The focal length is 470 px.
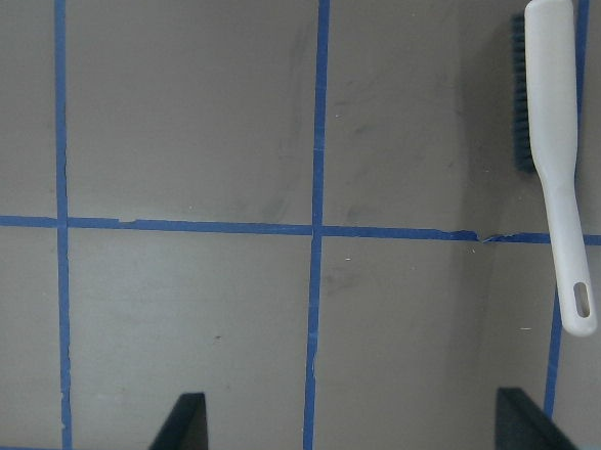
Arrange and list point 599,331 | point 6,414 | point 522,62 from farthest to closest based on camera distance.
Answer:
point 6,414
point 599,331
point 522,62

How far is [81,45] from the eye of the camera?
44.4 cm

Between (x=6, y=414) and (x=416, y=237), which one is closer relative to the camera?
(x=416, y=237)

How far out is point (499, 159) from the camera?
0.440 metres

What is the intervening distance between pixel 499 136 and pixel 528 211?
7.7 cm

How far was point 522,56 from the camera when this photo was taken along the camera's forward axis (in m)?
0.426

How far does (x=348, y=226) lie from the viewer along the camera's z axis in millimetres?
453

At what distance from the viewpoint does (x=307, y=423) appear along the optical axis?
478mm

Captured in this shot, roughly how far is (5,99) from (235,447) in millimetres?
406

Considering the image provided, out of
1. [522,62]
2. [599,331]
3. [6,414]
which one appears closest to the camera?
[522,62]

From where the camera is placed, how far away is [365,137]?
0.443m

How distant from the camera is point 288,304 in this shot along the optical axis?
0.465 meters

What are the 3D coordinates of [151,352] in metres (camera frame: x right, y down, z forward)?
(-0.149, 0.127, 0.477)

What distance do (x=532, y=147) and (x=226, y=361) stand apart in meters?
0.346

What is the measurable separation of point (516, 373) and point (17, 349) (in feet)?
1.636

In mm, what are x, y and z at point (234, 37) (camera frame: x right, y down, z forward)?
(-60, -173, 437)

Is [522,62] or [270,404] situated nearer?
[522,62]

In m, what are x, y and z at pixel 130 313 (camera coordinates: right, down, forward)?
(-0.167, 0.087, 0.473)

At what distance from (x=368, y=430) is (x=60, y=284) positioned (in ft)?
1.109

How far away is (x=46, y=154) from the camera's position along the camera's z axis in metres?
0.457

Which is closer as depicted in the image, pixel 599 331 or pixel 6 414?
pixel 599 331

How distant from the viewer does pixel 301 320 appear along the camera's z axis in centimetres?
46.6

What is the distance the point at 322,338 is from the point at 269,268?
0.086 m
